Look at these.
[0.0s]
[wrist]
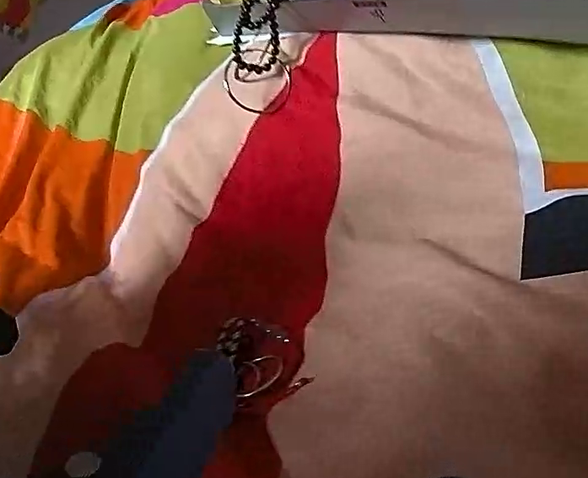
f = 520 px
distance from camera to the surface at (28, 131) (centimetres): 51.6
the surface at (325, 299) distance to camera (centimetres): 24.4
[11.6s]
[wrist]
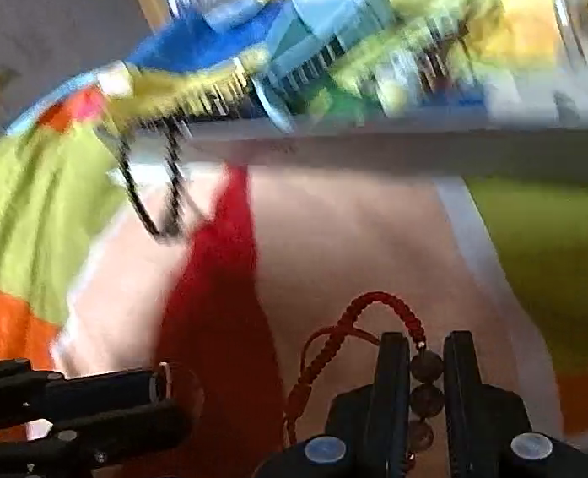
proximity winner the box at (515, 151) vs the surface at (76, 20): box at (515, 151)
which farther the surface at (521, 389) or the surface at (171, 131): surface at (171, 131)
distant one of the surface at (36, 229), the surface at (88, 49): surface at (88, 49)
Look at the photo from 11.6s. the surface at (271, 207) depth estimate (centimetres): 23.3
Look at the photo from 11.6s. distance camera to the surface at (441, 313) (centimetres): 17.3
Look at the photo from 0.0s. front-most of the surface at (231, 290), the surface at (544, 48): surface at (544, 48)
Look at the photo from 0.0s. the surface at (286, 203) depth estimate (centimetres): 29.1
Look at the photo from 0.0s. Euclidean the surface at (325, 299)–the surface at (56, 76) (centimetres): 52.8
